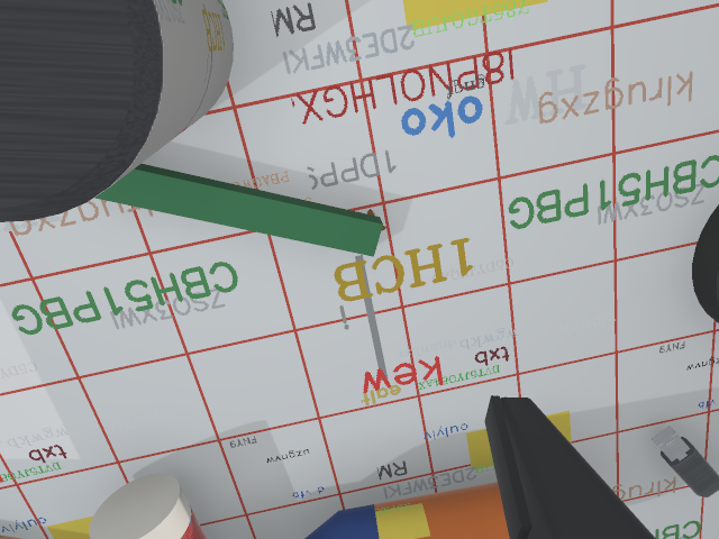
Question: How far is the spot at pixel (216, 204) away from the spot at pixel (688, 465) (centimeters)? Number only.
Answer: 27.3

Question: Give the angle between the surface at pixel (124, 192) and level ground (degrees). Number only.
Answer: 0

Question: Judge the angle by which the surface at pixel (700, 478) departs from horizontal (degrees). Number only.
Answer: 0

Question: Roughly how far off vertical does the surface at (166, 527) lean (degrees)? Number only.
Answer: 37

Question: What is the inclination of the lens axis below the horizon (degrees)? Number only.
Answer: 67

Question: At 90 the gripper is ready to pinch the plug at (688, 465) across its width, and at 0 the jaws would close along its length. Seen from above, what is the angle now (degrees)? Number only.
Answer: 46

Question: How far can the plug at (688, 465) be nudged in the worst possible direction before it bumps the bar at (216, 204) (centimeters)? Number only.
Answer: 18.8

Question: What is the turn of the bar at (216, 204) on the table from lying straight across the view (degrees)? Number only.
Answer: 15

